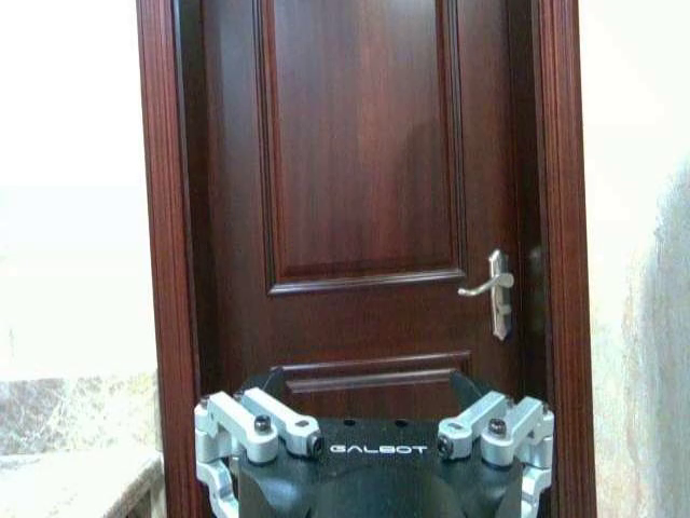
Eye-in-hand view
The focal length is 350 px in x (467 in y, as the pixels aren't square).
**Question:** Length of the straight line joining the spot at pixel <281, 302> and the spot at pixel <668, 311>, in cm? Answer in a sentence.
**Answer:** The real-world distance between the spot at pixel <281, 302> and the spot at pixel <668, 311> is approximately 82.2 centimetres.

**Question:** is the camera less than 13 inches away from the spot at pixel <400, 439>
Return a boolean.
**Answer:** true

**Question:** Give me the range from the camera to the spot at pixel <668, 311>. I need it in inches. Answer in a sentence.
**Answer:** The depth of the spot at pixel <668, 311> is 28.6 inches.

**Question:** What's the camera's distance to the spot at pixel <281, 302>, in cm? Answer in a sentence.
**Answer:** Measured from the camera, the spot at pixel <281, 302> is 83.6 centimetres away.

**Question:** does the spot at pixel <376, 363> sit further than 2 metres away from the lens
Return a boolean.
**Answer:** false

